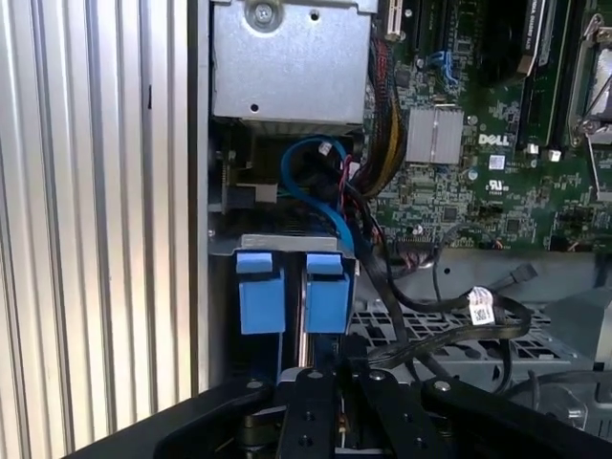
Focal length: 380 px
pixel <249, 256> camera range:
17.3 centimetres
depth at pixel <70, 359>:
33.7 centimetres
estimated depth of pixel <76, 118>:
30.0 centimetres
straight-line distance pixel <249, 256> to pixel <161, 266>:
18.8 centimetres
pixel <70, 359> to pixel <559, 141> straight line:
46.0 centimetres
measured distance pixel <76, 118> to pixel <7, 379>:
24.0 centimetres
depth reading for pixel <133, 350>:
34.2 centimetres
